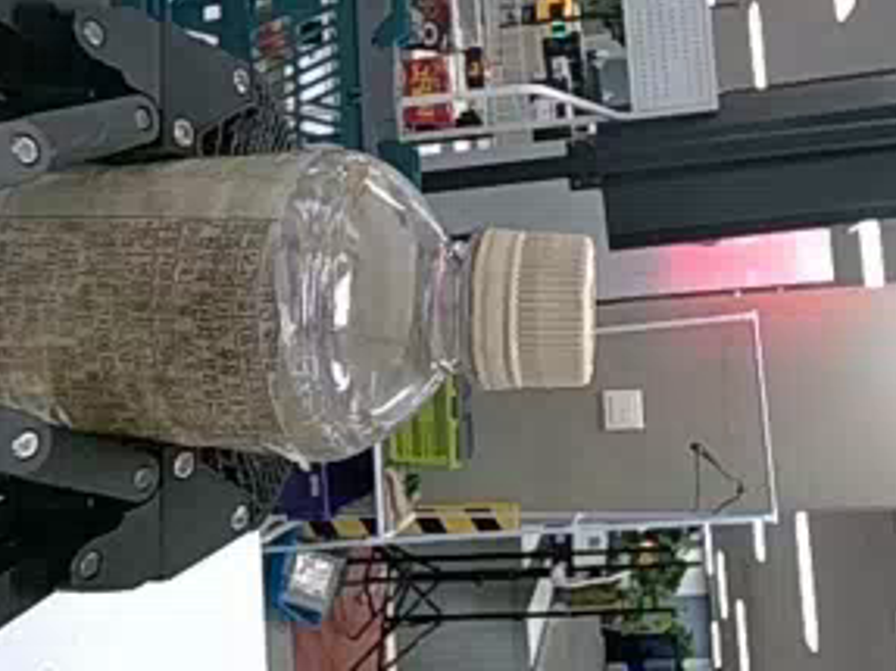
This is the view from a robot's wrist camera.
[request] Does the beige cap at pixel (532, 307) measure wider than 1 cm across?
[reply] Yes.
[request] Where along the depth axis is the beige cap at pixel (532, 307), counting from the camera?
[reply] That's 132 mm.
